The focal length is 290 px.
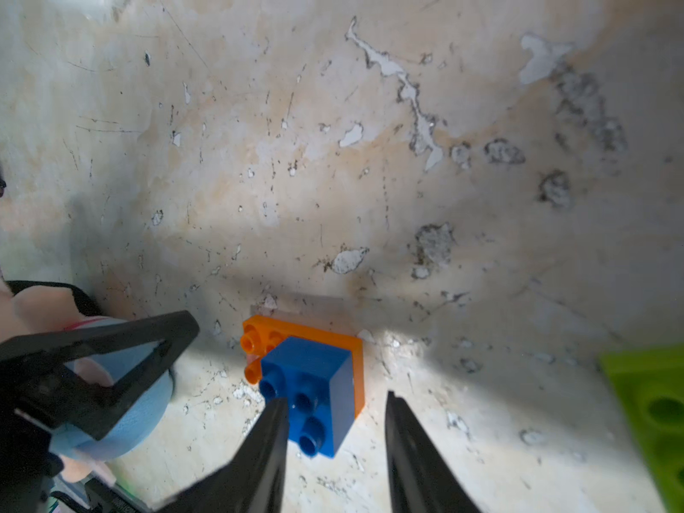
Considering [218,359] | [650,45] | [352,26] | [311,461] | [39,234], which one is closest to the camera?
[650,45]

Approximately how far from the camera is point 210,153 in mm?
144

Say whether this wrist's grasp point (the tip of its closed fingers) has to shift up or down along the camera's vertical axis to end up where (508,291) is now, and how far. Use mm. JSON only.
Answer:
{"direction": "up", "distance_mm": 38}

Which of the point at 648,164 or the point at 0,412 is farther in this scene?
the point at 0,412

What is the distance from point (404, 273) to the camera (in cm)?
11.0

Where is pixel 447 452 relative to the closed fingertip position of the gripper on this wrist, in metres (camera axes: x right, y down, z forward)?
(0.046, 0.023, 0.021)

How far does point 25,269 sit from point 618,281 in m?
0.532

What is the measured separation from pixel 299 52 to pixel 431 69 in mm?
52

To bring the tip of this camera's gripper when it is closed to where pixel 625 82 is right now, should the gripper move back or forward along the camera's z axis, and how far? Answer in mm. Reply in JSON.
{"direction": "back", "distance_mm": 23}

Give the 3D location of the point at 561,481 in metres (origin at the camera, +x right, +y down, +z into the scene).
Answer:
(0.072, 0.069, 0.100)

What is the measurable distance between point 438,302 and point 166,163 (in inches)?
6.42

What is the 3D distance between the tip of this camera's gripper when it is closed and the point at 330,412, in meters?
0.003

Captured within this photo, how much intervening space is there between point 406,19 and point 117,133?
0.627 ft

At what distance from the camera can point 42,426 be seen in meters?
0.131

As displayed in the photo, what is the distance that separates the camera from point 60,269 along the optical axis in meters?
0.279

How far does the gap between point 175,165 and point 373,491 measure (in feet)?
0.622

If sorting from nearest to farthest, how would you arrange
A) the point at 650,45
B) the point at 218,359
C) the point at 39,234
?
the point at 650,45, the point at 218,359, the point at 39,234

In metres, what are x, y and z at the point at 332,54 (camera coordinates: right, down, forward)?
(-0.004, -0.070, 0.105)

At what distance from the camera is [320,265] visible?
127 millimetres

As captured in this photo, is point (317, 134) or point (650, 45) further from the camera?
point (317, 134)

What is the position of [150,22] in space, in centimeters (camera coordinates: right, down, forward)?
(-10.3, -11.7, 14.5)

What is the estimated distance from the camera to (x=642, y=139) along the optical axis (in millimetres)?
75

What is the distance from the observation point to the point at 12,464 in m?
0.114

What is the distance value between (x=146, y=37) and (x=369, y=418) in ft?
0.710

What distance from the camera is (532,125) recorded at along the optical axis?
0.084m

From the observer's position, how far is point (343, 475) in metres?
0.146

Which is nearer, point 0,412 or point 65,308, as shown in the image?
point 0,412
